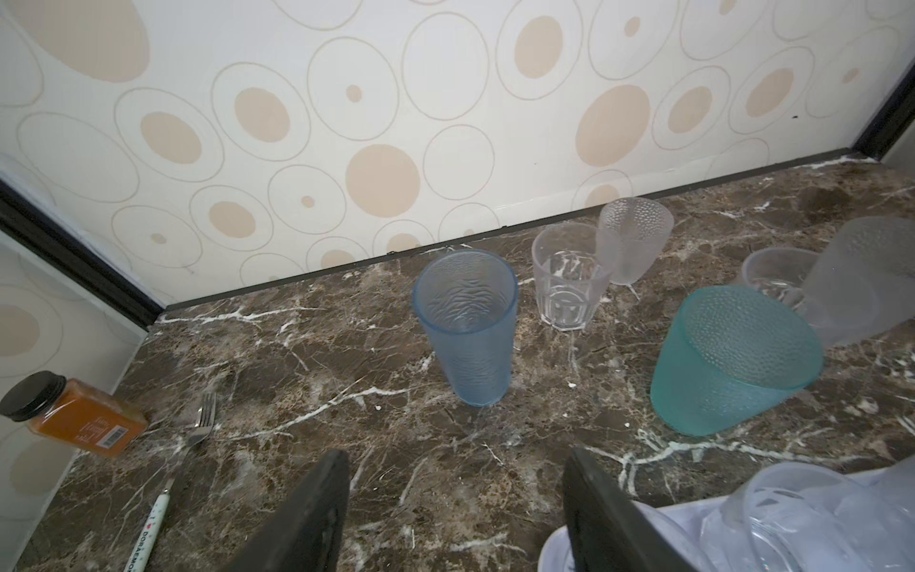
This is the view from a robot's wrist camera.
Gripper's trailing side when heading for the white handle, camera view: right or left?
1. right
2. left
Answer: 1. right
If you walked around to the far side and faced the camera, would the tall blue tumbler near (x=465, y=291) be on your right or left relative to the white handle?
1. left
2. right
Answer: 1. left
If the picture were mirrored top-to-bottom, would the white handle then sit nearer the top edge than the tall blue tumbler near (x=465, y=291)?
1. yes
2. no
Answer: 1. yes
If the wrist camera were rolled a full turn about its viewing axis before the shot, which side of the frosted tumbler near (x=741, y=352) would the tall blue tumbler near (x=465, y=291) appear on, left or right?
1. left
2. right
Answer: 1. left
